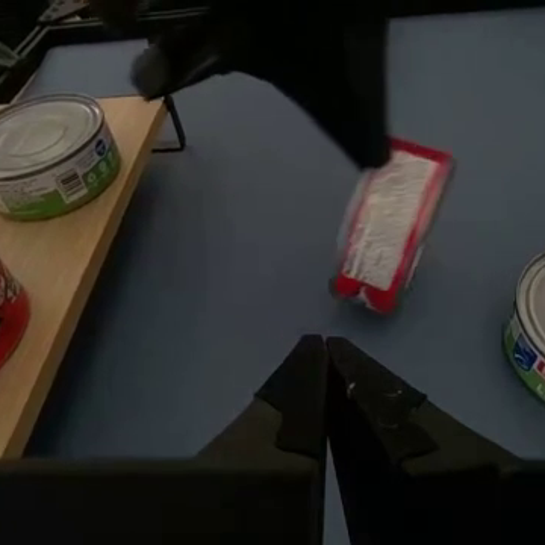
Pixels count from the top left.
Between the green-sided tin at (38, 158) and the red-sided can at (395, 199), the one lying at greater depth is the green-sided tin.
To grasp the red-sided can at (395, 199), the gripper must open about 3.5 cm.
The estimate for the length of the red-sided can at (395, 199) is 7.4 cm.
